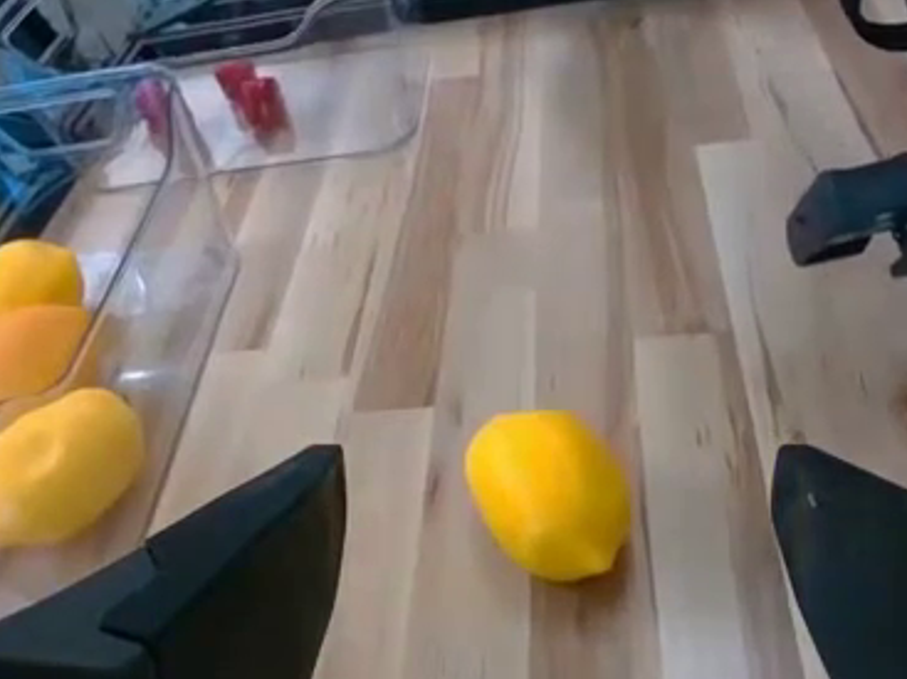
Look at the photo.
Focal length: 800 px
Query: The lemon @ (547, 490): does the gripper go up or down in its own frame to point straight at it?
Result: Down.
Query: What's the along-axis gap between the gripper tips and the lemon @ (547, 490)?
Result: Approximately 0.130 metres.
